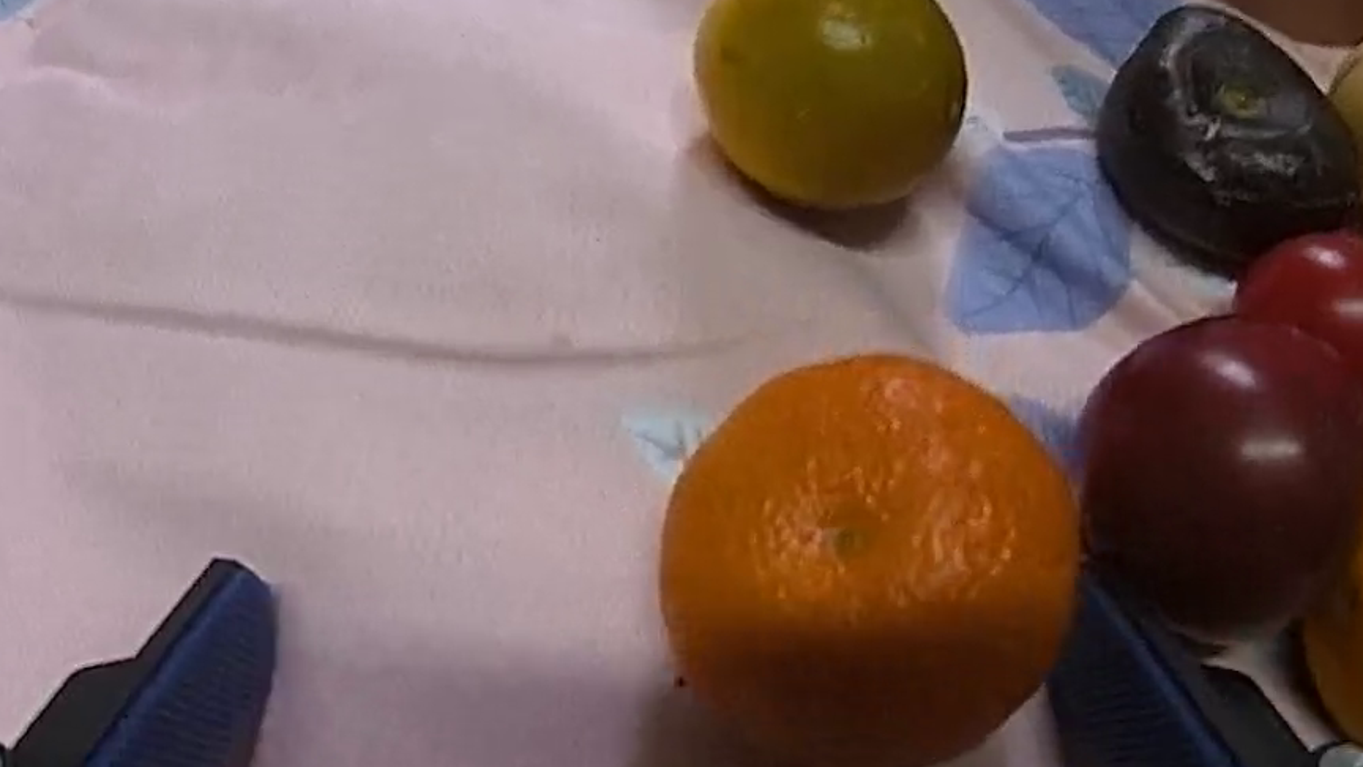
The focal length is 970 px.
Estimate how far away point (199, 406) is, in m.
0.13
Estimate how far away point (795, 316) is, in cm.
13.6
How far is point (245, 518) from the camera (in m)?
0.12
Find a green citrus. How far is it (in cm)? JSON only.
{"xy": [829, 74], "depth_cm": 12.5}
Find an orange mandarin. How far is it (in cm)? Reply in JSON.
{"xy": [873, 561], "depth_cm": 8.6}
